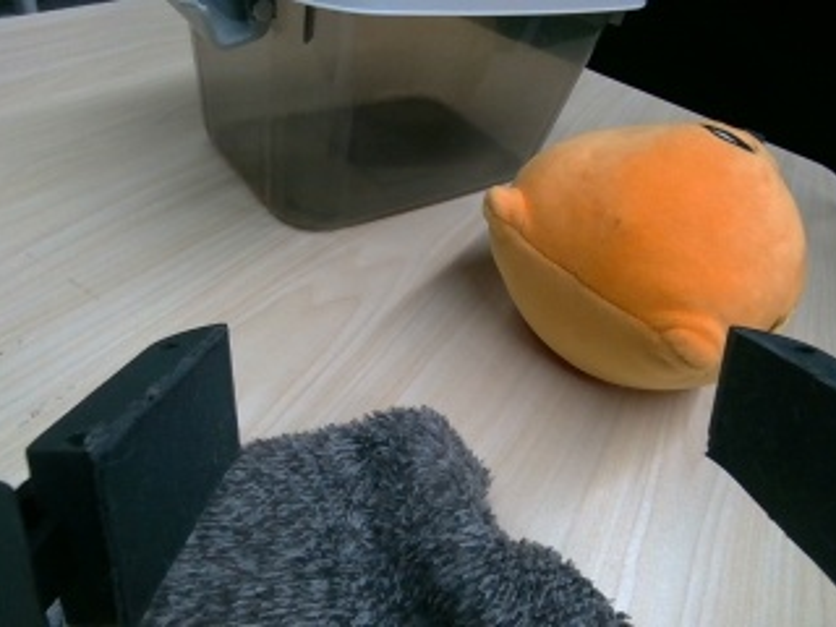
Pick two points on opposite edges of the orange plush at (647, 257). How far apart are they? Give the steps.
Physical size ≈ 12.0 cm
Edge pixels: (515, 302), (795, 208)
Apparent size = √((795 - 515)² + (302 - 208)²) = 295 px
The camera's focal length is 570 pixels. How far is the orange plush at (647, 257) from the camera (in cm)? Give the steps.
Depth = focal length · physical size / apparent size = 570 · 12.0 / 295 = 23.2 cm
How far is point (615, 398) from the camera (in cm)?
26.1
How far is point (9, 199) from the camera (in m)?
0.28
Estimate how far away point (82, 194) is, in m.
0.29
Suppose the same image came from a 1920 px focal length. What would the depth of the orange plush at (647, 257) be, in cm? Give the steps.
Depth = focal length · physical size / apparent size = 1920 · 12.0 / 295 = 78.1 cm
